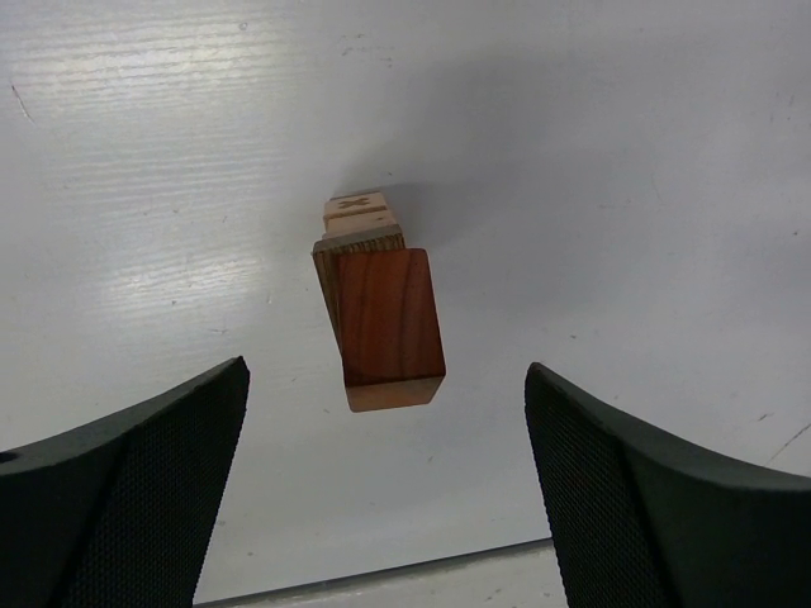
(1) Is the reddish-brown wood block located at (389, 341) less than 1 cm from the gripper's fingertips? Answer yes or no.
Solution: No
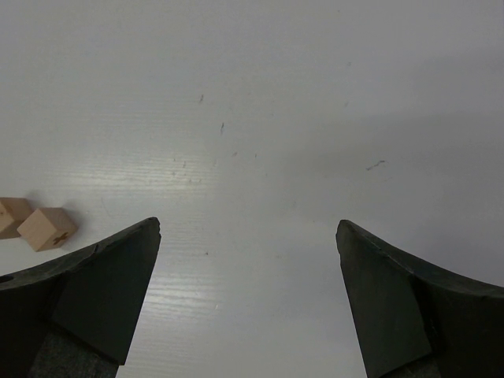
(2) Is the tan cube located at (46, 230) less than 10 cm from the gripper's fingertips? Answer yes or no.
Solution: No
